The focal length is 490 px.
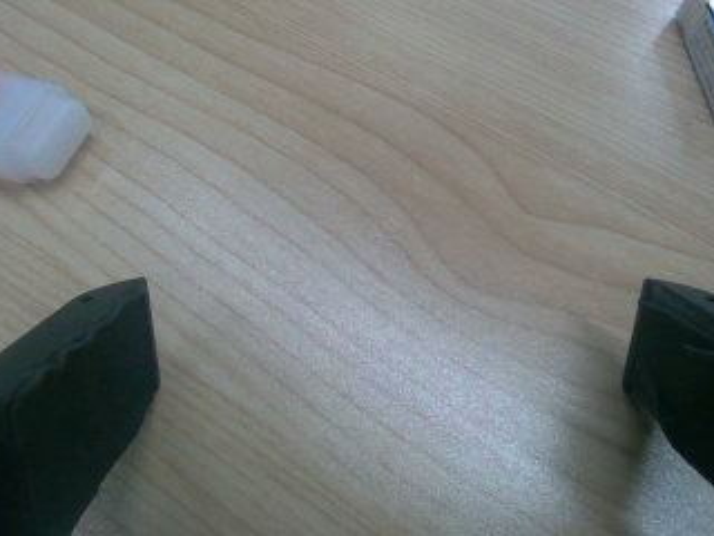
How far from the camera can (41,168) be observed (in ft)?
0.362

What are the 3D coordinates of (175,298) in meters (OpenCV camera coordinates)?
(-0.040, 0.007, 0.105)

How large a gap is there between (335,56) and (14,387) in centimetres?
11.8

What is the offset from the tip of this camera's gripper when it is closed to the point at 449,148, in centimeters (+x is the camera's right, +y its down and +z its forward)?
(1.7, -3.7, 1.2)

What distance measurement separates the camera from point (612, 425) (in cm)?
9.5

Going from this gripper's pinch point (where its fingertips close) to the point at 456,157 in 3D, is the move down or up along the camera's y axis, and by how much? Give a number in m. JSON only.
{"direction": "up", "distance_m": 0.034}

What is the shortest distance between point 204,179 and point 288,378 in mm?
55

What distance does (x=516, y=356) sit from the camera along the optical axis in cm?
10.1

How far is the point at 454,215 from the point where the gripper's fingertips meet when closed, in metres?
0.025

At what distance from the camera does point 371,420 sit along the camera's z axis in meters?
0.094

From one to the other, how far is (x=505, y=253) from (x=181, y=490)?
0.272ft

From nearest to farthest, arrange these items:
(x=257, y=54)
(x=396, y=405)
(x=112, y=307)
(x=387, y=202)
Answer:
(x=112, y=307)
(x=396, y=405)
(x=387, y=202)
(x=257, y=54)

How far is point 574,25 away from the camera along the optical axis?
0.146 meters

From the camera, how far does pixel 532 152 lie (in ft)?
0.408

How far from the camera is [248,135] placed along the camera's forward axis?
0.411 ft

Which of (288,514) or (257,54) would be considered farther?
(257,54)

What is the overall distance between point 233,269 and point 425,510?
6.3cm

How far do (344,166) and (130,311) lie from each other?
0.215 ft

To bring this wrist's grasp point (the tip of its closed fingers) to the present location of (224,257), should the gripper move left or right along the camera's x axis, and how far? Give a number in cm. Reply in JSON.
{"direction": "left", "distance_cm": 3.7}

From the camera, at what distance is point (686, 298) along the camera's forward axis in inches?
2.91

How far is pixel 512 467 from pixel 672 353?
0.035m

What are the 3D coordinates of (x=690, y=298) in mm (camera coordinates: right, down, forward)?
(50, 5, 74)

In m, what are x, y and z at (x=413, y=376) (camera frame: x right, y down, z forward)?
(0.011, 0.022, 0.098)

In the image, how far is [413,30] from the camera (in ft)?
0.474

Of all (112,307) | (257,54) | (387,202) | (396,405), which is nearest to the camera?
(112,307)

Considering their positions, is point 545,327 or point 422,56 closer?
point 545,327

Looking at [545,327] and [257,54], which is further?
[257,54]
